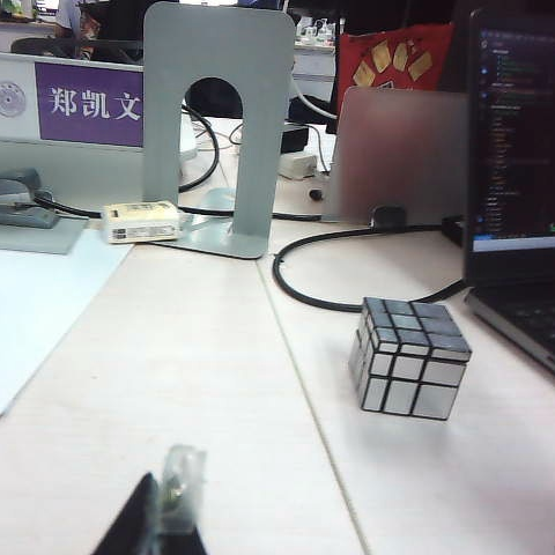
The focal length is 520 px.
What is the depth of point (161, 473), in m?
0.289
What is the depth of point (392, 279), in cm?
52.7
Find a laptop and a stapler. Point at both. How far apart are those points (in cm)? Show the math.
Laptop: at (400, 147), depth: about 61.0 cm
Stapler: at (1, 199), depth: about 55.7 cm
Gap across the image: about 44.6 cm
Depth gap = 61.0 - 55.7 = 5.3 cm
Total distance = sqrt(gap across the image^2 + depth gap^2) = sqrt(44.6^2 + 5.3^2) = 44.9 cm
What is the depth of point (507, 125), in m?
0.440
